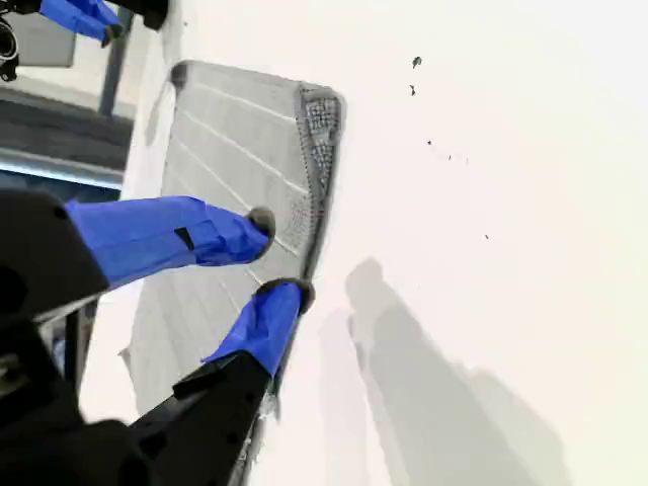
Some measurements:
### Depth comparison between the towel at (233, 152) and the spot at (446, 372): which is farther?
towel at (233, 152)

### How much distance separates the camera from the spot at (606, 20)? [millimeters] Just the number.
91

### which of the spot at (610, 335) and the spot at (99, 145) does the camera see from farther away
spot at (99, 145)

### Quick sanity check: the spot at (355, 185) more than 300 mm out from the camera? Return a boolean.
false

### 110 mm: is the spot at (353, 472) farther than that from the camera? Return a boolean.
true

### Can you tell how far the spot at (263, 455) is from the camera? [millimeters] Just the number.
194

### how far apart the towel at (233, 152) and the spot at (606, 20)
[millimeters] Just the number.
214

### Using depth, how far is the spot at (355, 185) from the spot at (446, 372)? [millimeters] Just the number.
69

